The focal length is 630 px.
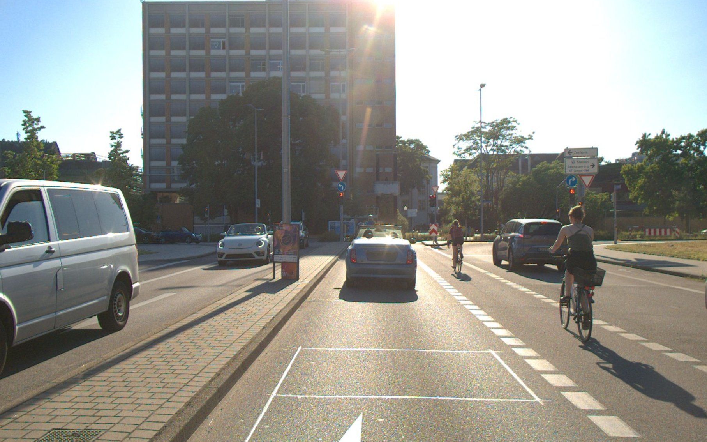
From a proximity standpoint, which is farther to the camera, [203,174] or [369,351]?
[203,174]

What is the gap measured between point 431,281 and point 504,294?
2.72 meters

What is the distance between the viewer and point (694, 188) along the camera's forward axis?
7308cm

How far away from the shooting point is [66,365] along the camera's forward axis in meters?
6.60

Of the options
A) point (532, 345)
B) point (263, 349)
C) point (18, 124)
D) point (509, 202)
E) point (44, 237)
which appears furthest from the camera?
point (509, 202)

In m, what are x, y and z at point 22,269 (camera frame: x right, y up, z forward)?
(-3.35, -0.47, 6.37)

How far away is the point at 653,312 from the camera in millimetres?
11179

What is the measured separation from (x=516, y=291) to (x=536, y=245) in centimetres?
622

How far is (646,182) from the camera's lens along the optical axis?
242ft

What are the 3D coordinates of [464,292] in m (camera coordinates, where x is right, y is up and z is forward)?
(2.45, -1.51, 13.83)

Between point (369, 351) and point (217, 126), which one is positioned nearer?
point (369, 351)

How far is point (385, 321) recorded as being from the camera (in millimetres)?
9618

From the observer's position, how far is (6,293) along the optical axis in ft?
19.6

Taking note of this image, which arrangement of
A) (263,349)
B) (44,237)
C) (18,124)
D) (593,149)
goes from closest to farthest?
1. (44,237)
2. (263,349)
3. (18,124)
4. (593,149)

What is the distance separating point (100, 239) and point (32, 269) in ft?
5.77

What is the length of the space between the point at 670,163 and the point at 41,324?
77538 millimetres

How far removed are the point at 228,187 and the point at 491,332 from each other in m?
70.6

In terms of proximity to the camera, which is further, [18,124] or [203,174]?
[203,174]

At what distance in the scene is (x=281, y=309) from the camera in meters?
9.79

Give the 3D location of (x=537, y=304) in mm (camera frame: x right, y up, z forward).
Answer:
(3499, -1512, 11931)

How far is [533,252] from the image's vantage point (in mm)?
20039

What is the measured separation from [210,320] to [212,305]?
5.25ft

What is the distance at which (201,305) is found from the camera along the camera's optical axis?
10973mm
